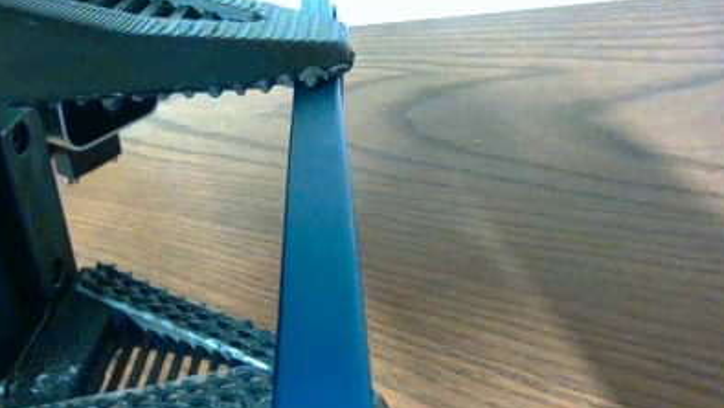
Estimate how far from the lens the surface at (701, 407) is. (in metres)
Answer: 0.228 meters
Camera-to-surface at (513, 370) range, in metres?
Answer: 0.263 meters
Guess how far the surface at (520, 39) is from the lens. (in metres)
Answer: 0.407 meters
